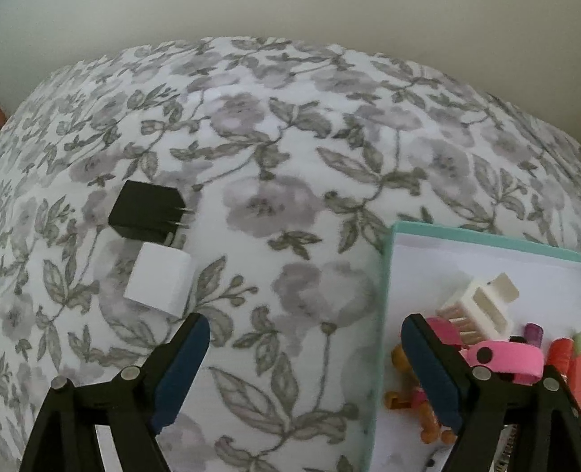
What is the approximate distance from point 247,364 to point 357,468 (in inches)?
4.09

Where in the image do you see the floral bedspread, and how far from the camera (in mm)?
(287, 151), 232 mm

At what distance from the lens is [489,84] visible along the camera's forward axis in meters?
0.30

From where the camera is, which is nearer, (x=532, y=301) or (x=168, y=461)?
(x=168, y=461)

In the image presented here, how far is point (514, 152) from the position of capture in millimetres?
237

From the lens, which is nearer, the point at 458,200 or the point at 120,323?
the point at 120,323

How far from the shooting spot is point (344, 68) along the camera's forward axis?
0.29m

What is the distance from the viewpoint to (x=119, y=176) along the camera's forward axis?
233 mm

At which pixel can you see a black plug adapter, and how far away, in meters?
[146, 213], 0.183 meters

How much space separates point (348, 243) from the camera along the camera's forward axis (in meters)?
0.20

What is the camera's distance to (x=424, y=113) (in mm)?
258

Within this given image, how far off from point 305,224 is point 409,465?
7.56 inches

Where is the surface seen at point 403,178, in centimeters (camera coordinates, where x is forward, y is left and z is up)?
(21.8, -9.7, 5.0)

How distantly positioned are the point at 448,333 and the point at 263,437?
0.429ft

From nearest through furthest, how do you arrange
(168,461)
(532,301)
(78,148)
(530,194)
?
(168,461), (532,301), (530,194), (78,148)

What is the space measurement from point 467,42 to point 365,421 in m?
0.48

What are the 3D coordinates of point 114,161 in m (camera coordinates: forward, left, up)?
(0.241, 0.188, 0.079)

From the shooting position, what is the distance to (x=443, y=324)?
0.447 feet

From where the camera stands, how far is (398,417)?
5.48 inches

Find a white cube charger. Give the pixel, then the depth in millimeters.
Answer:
(160, 283), 160 millimeters
